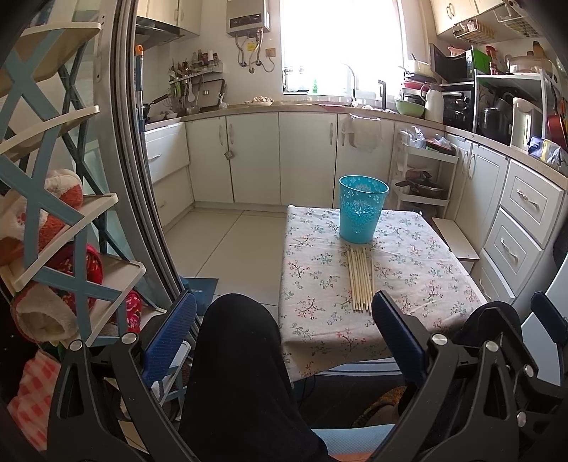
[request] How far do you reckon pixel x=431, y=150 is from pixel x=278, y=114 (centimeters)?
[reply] I'd say 95.0 cm.
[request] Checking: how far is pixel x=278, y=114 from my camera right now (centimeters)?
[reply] Close to 126.0 cm.
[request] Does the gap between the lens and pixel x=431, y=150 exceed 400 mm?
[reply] yes
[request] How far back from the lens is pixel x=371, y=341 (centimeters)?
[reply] Estimated at 32.7 cm.
